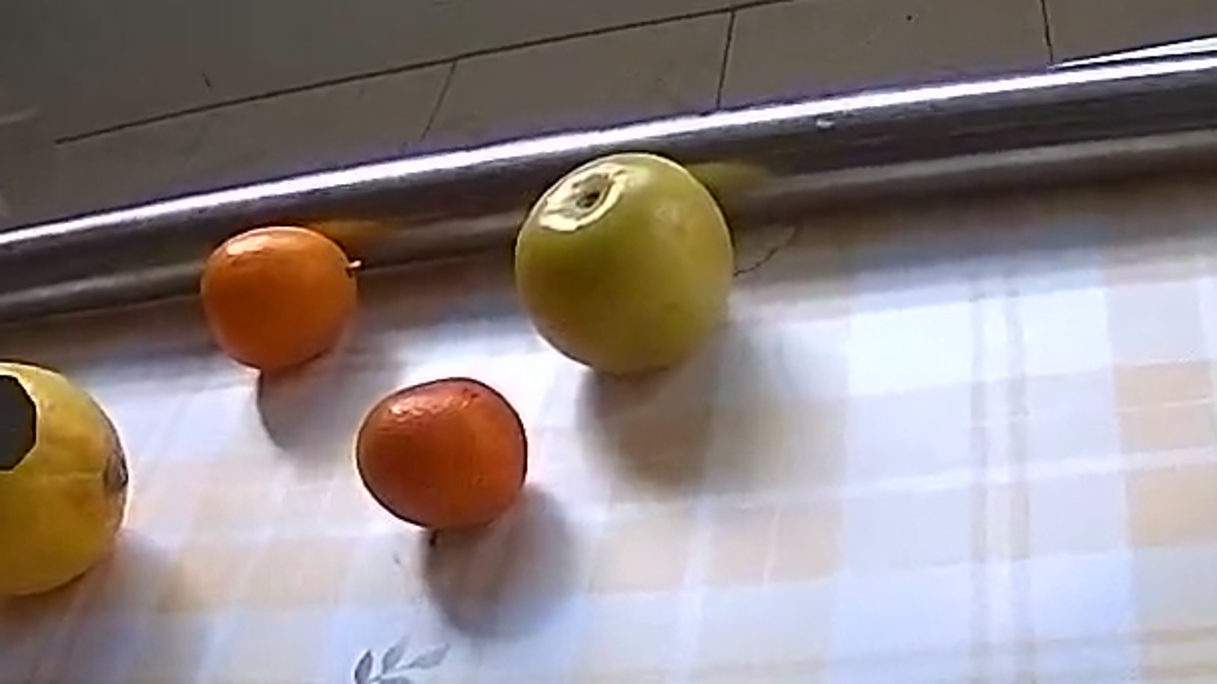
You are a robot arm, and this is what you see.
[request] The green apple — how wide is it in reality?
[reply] A grasp on the green apple requires a jaw opening of about 4.6 centimetres.
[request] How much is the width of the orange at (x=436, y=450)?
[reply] To fit around the orange at (x=436, y=450), the fingers should spread 3.5 centimetres.
